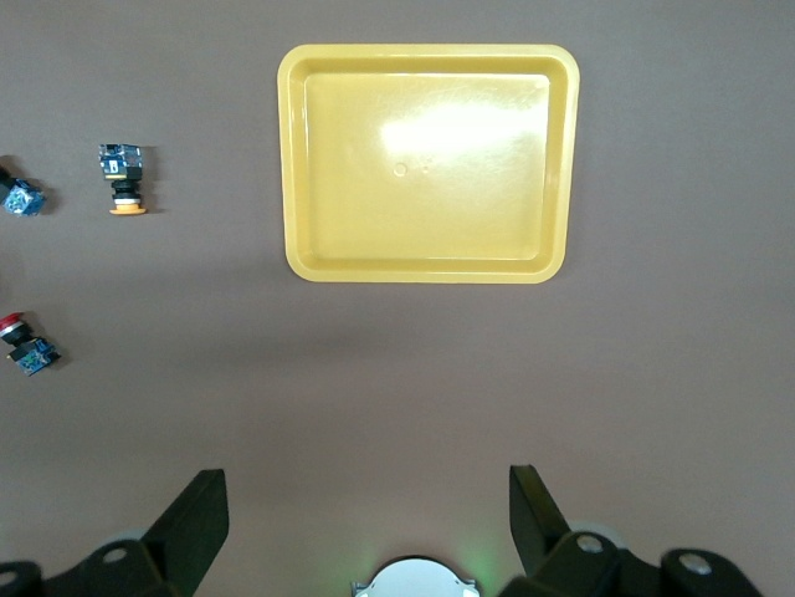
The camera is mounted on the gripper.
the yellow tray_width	33.2 centimeters
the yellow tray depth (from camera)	56.8 centimeters
